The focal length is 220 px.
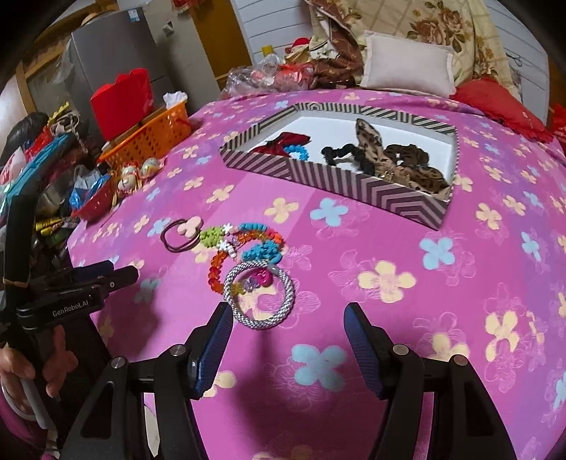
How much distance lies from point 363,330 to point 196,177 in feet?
1.212

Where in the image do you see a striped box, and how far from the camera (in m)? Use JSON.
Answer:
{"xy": [354, 184], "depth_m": 0.201}

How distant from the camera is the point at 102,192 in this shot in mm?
368

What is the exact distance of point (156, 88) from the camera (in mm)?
918

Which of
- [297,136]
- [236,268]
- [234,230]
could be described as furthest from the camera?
[297,136]

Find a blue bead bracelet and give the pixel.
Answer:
[299,152]

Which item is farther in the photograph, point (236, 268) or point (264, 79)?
point (264, 79)

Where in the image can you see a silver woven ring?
(260, 297)

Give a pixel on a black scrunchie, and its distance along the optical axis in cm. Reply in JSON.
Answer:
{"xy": [336, 153], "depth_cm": 25.6}

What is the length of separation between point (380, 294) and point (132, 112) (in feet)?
2.284

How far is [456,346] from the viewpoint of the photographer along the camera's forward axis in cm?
10.9

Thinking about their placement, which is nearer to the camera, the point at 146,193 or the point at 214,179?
the point at 214,179

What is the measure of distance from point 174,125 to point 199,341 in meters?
0.666

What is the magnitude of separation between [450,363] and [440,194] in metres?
0.169

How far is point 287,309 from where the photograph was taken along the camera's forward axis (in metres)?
0.159

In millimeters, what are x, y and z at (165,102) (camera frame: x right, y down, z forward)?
(-378, -471, 493)

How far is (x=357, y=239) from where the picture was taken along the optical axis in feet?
0.622

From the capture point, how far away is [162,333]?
0.570ft

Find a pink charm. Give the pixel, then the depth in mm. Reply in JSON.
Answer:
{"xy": [182, 232], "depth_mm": 253}

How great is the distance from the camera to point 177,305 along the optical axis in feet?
0.625

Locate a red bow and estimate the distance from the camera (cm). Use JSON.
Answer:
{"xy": [279, 145], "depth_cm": 30.0}

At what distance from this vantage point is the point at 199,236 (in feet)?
0.789

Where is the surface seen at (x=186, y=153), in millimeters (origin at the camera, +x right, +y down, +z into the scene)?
(-230, -230, 438)
